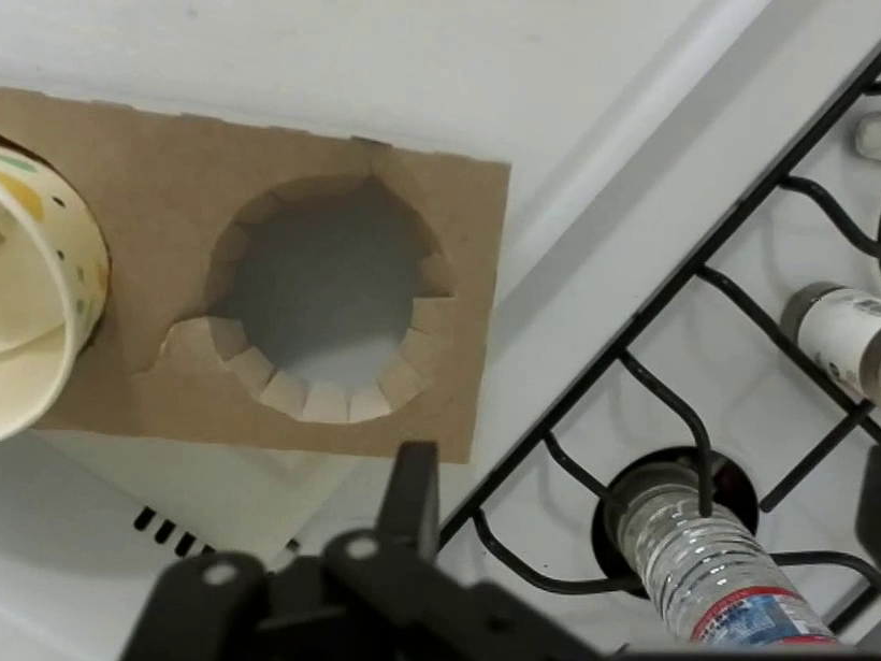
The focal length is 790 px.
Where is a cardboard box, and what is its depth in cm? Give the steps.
Location: (178, 175)
Endpoints: (112, 433), (158, 115)
Size in pixels = √((158 − 112)² + (433 − 115)²) = 321 px
Actual size ≈ 10.5 cm
Depth = focal length × actual size / size in pixels = 790 × 10.5 / 321 = 25.8 cm
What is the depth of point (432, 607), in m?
0.094
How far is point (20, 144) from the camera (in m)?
0.234
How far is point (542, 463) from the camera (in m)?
0.444
